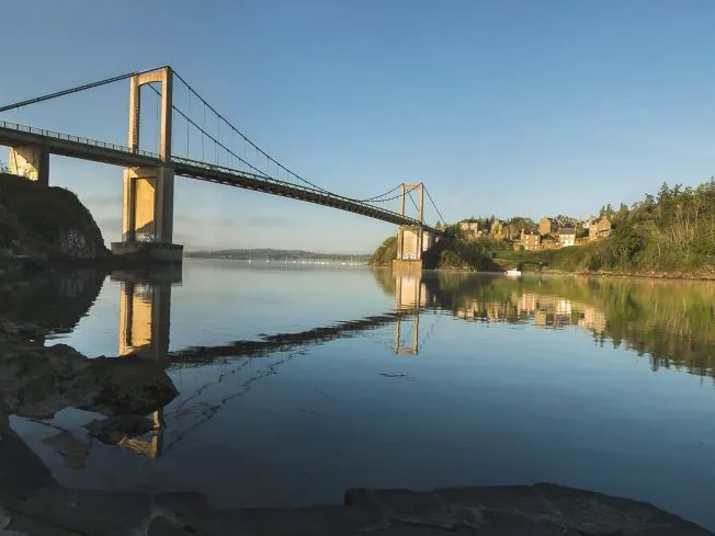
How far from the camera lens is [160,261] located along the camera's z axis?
77.2m

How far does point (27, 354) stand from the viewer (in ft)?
35.8

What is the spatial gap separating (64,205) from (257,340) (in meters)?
62.7

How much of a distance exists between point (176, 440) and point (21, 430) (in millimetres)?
2252

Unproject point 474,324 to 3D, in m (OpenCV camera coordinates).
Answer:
(5.41, 2.64, 25.25)

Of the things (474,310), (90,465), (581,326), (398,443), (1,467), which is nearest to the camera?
(1,467)

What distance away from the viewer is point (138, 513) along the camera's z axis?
4551mm

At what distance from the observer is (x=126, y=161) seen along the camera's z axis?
74.4 metres

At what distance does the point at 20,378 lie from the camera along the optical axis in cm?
998

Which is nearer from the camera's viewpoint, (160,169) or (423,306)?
(423,306)

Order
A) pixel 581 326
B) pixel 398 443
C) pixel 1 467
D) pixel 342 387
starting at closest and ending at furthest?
pixel 1 467
pixel 398 443
pixel 342 387
pixel 581 326

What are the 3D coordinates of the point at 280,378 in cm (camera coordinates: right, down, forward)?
(-181, 261, 1289)

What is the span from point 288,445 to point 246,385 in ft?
13.7

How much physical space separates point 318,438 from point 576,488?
12.5ft

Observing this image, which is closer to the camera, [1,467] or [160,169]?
[1,467]

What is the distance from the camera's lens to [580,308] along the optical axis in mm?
35967

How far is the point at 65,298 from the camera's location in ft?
96.3

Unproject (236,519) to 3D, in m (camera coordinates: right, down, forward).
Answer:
(-1.07, 2.22, 4.85)

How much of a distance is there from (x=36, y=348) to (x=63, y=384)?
2.25 m

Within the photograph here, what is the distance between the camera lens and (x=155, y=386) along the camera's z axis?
10008 mm

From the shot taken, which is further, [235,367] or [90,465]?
[235,367]

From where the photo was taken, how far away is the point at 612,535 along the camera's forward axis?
493 centimetres

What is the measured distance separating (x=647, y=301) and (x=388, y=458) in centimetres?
4182
